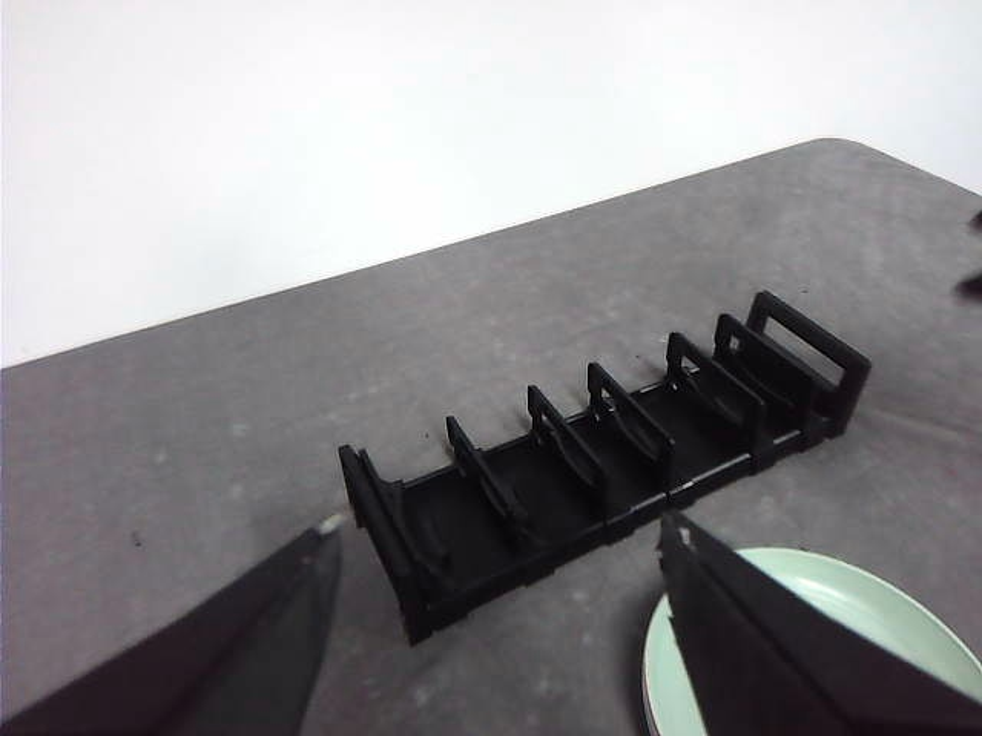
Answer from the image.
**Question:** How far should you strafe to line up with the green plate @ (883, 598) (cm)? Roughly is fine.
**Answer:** 25 right

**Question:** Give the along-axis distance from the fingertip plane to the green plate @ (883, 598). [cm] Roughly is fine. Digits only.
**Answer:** 27

